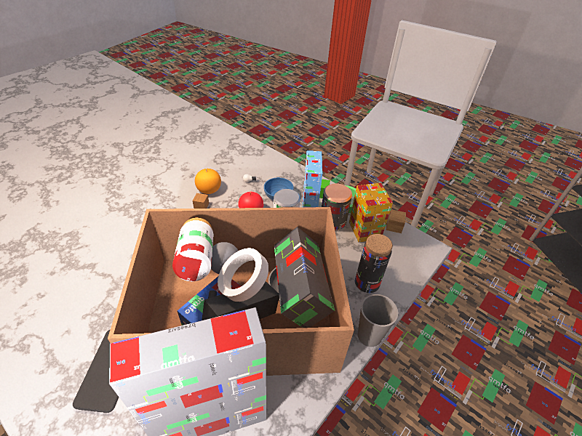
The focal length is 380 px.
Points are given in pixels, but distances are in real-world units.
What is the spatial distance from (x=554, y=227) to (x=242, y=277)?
74.94 inches

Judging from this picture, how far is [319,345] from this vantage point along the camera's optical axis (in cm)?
67.1

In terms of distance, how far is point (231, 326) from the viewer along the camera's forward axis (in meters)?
0.491

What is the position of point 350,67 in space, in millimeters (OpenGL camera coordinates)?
(423, 1077, -2720)

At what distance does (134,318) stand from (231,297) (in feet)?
0.621

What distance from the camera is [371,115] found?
1886 millimetres

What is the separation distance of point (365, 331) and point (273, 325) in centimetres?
19.6

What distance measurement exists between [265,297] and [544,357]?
4.451 ft

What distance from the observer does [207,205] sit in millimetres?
1078

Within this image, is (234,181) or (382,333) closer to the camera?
(382,333)

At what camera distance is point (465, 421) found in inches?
52.38

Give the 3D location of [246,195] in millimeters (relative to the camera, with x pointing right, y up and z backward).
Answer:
(-118, 60, -1024)

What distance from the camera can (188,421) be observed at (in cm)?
58.4

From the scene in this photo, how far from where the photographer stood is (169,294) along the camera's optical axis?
866 mm

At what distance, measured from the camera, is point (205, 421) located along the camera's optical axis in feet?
1.980

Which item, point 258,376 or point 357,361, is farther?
point 357,361

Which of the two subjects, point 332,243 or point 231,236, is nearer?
point 332,243
